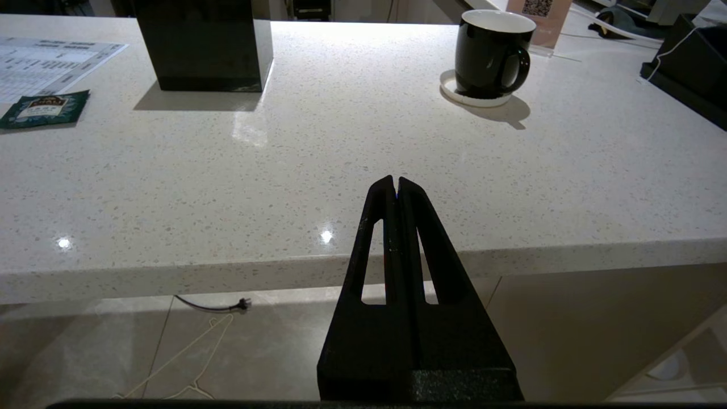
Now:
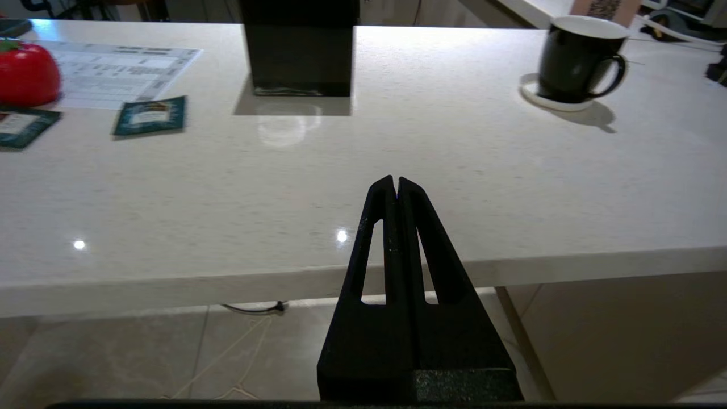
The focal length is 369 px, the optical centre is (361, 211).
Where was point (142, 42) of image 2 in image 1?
[66, 37]
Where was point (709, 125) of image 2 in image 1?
[625, 122]
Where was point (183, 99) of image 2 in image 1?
[86, 93]
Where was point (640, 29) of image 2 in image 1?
[588, 27]
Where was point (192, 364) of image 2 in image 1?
[150, 362]
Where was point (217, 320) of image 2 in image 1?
[178, 318]
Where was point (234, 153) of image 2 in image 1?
[118, 148]
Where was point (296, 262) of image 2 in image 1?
[139, 258]
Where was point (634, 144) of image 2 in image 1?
[541, 140]
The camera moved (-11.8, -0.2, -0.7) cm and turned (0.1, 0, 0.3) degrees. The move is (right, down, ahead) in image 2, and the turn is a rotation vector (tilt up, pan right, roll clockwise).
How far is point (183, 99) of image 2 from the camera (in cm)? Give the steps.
Match in image 1: (86, 93)
Lens distortion: small
Corrected for the turn = (86, 93) rotated by (-0.1, 0, -0.3) degrees = (86, 95)
Disparity in x = 86 - 183 = -97 px
Pixels from centre = 86 - 361 = -275 px
Depth = (focal length × move right - pixels from centre × move ahead) / disparity = (369 × (-11.8) - (-275) × (-0.7)) / (-97) = (-4354.2 - 192.5) / (-97) = -4546.7 / (-97) = 46.9 cm
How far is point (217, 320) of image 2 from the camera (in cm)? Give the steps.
Match in image 1: (178, 318)
Lens distortion: small
Corrected for the turn = (178, 318) rotated by (-0.1, 0, -0.3) degrees = (178, 320)
Disparity in x = 178 - 217 = -39 px
Pixels from centre = 178 - 361 = -183 px
Depth = (focal length × move right - pixels from centre × move ahead) / disparity = (369 × (-11.8) - (-183) × (-0.7)) / (-39) = (-4354.2 - 128.1) / (-39) = -4482.3 / (-39) = 114.9 cm
